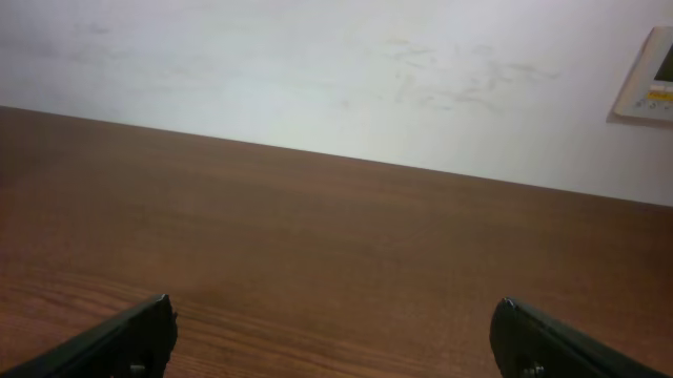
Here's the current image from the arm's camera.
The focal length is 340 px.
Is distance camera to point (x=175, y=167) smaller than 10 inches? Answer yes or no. No.
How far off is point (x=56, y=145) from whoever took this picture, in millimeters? Maybe 587 millimeters.
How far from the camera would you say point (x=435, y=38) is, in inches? About 21.5 inches from the camera.
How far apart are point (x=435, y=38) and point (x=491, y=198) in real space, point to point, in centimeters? Around 27.5 centimeters.
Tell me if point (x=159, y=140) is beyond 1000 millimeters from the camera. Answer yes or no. No.
